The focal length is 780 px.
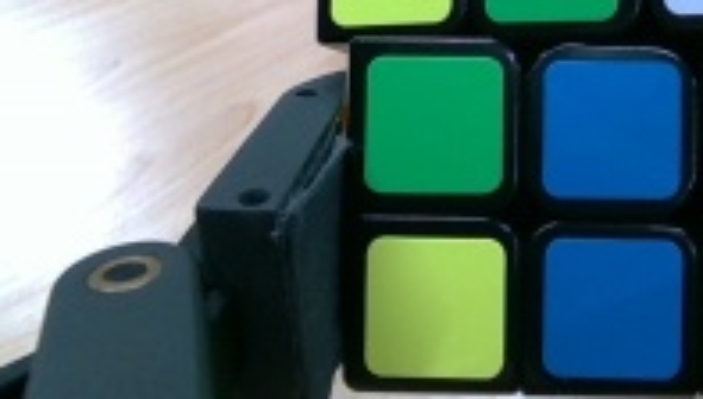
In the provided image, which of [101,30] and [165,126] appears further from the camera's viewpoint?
[101,30]

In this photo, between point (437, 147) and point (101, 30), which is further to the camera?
point (101, 30)

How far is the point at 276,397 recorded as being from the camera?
0.083m

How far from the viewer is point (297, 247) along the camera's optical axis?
0.078m

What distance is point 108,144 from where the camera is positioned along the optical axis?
0.289 metres

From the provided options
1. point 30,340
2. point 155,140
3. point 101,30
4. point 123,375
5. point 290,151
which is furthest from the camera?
point 101,30

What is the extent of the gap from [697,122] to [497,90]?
0.023 m

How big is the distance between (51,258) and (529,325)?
0.637ft

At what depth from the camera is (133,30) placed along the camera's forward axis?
1.136 ft

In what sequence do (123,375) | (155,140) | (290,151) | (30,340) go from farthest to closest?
1. (155,140)
2. (30,340)
3. (290,151)
4. (123,375)

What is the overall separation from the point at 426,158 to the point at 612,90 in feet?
0.074

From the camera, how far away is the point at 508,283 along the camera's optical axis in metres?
0.087

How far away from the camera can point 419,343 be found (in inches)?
3.58

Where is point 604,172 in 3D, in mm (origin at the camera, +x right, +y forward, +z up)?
(28, 83, 3)

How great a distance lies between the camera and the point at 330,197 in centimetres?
8.7

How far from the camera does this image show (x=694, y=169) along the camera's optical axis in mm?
81

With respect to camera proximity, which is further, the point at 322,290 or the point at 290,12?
the point at 290,12

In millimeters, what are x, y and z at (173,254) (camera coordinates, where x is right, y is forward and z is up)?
(-16, 79, -5)

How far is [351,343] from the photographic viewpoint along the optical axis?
0.094m

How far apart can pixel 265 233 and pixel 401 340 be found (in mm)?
25

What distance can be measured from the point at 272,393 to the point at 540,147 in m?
0.038

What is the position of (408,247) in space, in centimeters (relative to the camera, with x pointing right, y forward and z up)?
(0.7, 9.0, -0.5)
